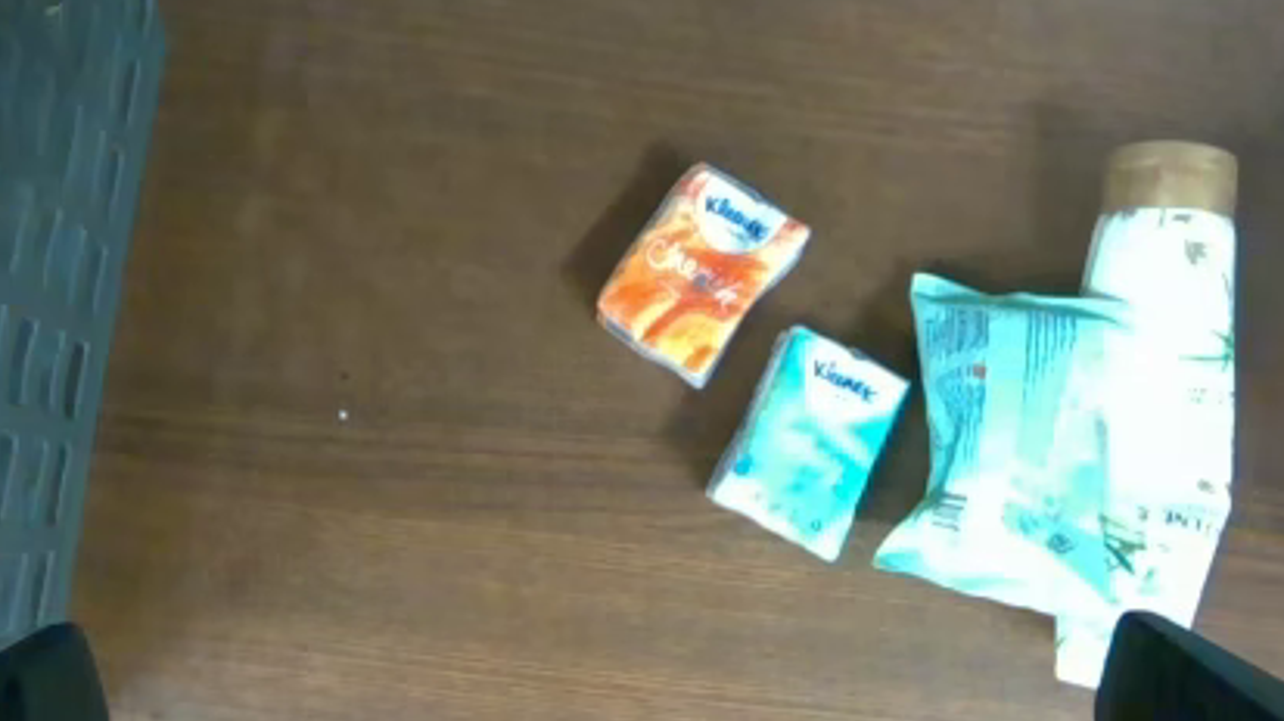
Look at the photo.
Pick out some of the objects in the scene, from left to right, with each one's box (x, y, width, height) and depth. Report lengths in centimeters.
- orange small packet: [597, 165, 214, 223], 39.6 cm
- teal and white small packet: [709, 326, 199, 233], 37.7 cm
- teal plastic packet: [874, 273, 267, 342], 36.0 cm
- white tube with cap: [1057, 143, 180, 544], 38.3 cm

